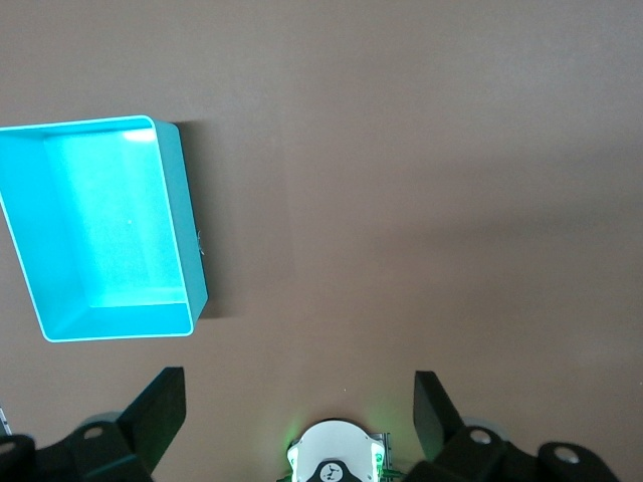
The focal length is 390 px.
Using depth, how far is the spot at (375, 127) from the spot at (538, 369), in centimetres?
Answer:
That's roughly 52.0 cm.
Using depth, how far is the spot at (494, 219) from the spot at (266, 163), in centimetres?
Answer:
That's roughly 37.5 cm.
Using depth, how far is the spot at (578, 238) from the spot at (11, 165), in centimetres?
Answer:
That's roughly 87.7 cm.
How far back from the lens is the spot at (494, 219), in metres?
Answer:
It's about 0.624 m away.
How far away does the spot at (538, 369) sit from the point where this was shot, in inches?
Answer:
Around 27.5 in.
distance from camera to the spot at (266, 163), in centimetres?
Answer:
Roughly 61.1 cm from the viewpoint.
